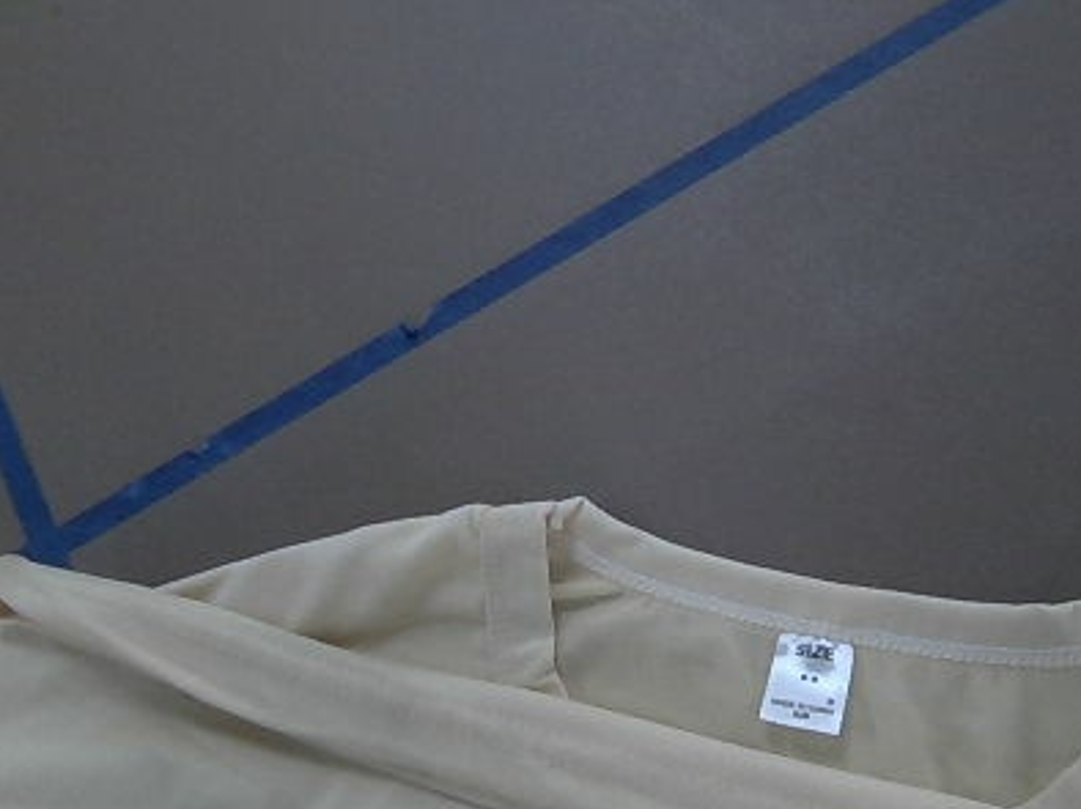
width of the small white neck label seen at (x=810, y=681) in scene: 21 millimeters
